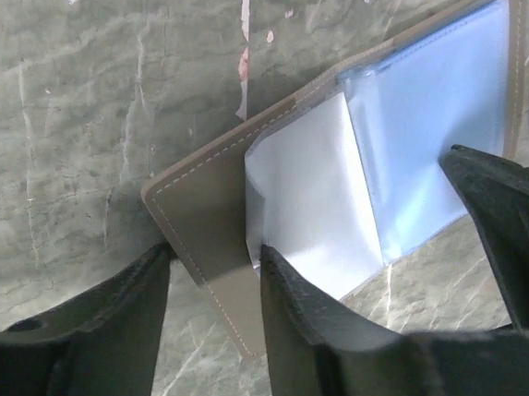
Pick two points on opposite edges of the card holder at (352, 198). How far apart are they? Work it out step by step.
Real size ≈ 13.2 cm
Edge pixels: (248, 251), (507, 69)
Apparent size = √((507 - 248)² + (251 - 69)²) = 317 px
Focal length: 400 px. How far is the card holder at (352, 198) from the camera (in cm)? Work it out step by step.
Depth = focal length · real size / apparent size = 400 · 13.2 / 317 = 16.7 cm
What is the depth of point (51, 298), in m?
0.145
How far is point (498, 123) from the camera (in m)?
0.177
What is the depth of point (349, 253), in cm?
17.8
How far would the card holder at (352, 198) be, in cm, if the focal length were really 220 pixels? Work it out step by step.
Depth = focal length · real size / apparent size = 220 · 13.2 / 317 = 9.2 cm
